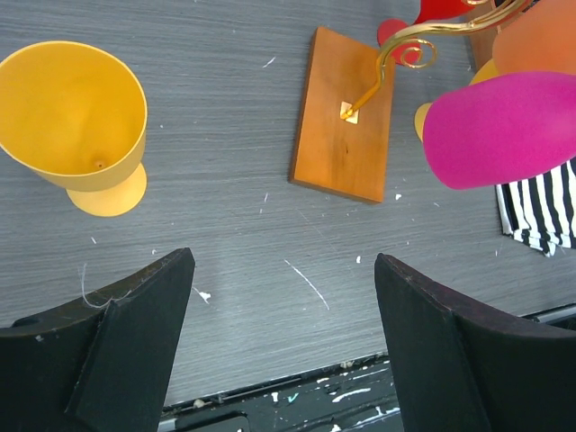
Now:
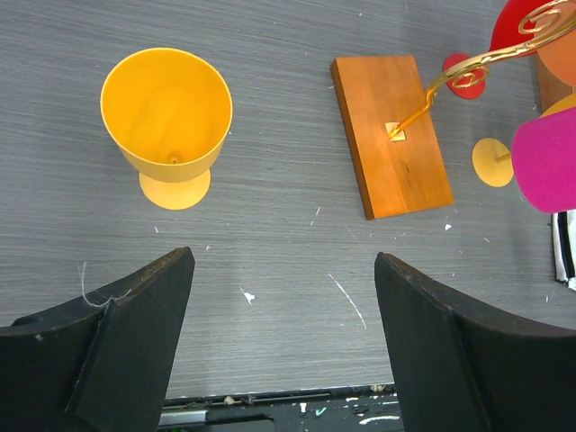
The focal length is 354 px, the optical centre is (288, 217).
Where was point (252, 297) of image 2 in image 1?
[208, 296]
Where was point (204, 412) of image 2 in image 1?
[173, 421]
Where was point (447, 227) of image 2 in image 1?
[398, 196]
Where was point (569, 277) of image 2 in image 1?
[514, 230]
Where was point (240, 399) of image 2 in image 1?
[210, 399]
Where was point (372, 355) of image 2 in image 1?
[338, 334]
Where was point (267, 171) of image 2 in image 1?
[208, 162]
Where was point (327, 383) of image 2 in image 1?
[296, 369]
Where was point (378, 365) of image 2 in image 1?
[345, 343]
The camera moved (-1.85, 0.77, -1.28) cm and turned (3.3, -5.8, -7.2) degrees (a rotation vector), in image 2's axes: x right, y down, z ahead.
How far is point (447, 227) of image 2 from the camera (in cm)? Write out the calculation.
Match in image 1: (398, 196)
Lens distortion: small
With the camera's turn undone = (398, 196) rotated by (-3.3, 5.8, 7.2) degrees = (439, 233)
Disparity in x = 439 - 447 = -8 px, too small to triangulate
Estimated depth ≈ 47.0 cm
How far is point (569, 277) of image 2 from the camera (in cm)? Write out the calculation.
Match in image 1: (514, 230)
Lens distortion: small
With the camera's turn undone = (514, 230) rotated by (-3.3, 5.8, 7.2) degrees = (565, 285)
Disparity in y = 285 - 277 = 8 px, too small to triangulate
Estimated depth ≈ 49.1 cm
